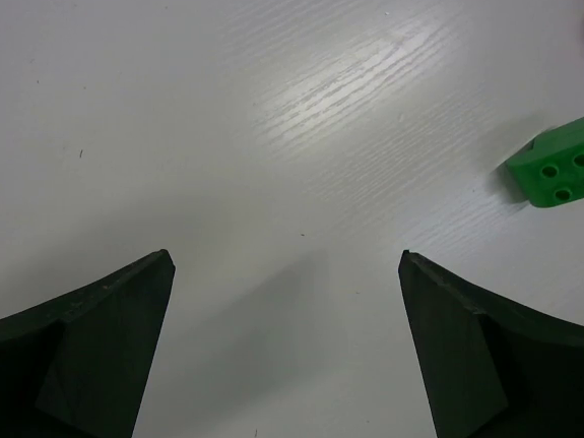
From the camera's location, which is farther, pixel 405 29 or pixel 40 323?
pixel 405 29

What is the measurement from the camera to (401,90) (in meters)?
0.227

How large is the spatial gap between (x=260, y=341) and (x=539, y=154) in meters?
0.191

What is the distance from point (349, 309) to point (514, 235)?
4.54 inches

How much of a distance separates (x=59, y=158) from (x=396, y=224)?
0.616 ft

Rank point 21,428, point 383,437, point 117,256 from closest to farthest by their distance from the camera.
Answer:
1. point 21,428
2. point 117,256
3. point 383,437

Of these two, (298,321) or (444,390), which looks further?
(298,321)

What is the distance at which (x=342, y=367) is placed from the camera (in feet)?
0.791

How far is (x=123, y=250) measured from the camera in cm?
21.6

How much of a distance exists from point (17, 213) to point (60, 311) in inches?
5.75

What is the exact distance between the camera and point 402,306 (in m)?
0.242

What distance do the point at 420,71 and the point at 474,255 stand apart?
117 millimetres

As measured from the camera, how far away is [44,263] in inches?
8.33

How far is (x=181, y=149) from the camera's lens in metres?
0.214

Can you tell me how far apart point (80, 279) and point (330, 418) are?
16.6cm

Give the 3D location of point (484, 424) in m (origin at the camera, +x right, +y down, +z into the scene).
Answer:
(0.041, 0.043, 0.083)

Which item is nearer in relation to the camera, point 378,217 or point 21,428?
point 21,428

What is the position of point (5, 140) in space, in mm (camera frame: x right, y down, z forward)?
(-145, -39, 202)

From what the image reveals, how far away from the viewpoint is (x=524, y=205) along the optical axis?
0.246 meters

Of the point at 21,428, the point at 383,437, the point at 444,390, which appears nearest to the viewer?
the point at 21,428

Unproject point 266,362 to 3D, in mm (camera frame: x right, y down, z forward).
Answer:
(-15, 84, 234)

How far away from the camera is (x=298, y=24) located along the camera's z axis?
215 millimetres

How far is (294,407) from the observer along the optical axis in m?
0.240
